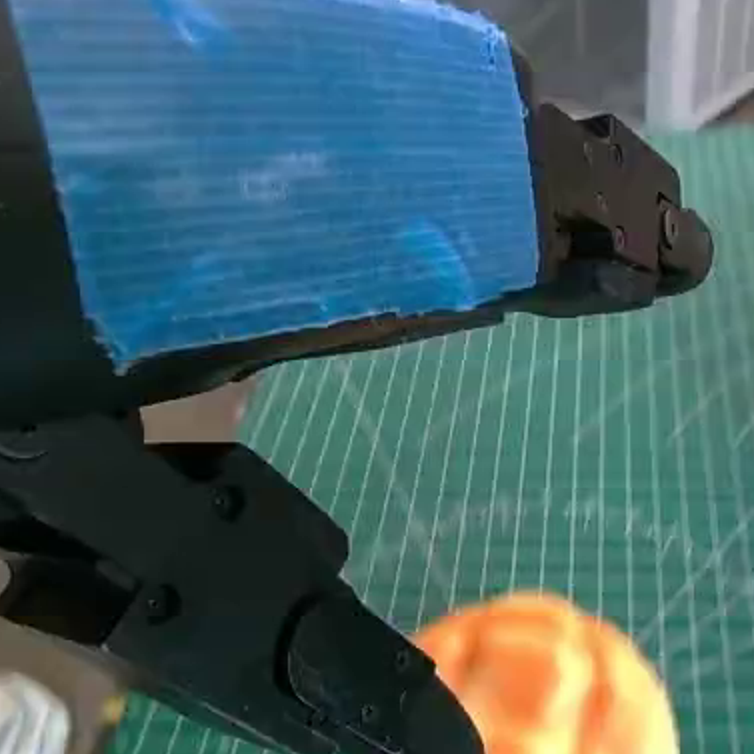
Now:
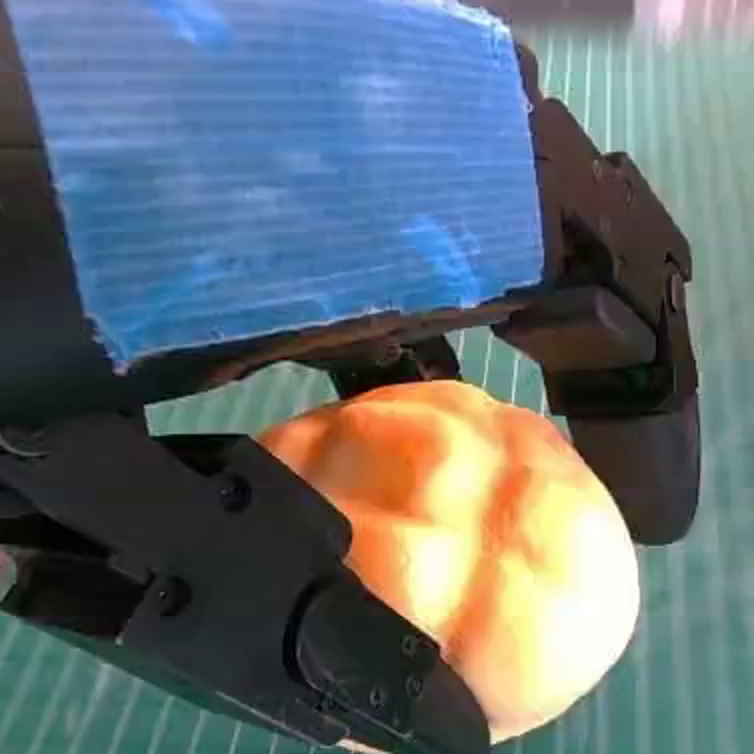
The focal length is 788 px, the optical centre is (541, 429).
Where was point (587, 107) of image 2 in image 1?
hidden
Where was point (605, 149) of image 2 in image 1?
hidden
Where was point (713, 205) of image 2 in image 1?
[734, 293]
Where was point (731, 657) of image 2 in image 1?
out of view
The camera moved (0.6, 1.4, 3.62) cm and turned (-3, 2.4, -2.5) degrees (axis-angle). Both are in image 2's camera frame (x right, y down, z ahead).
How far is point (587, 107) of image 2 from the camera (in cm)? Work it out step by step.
In image 1: hidden, so can't triangulate
Depth by eye ≈ 36.7 cm
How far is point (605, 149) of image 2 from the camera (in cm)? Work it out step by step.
In image 1: hidden, so can't triangulate
Depth by eye ≈ 34.4 cm
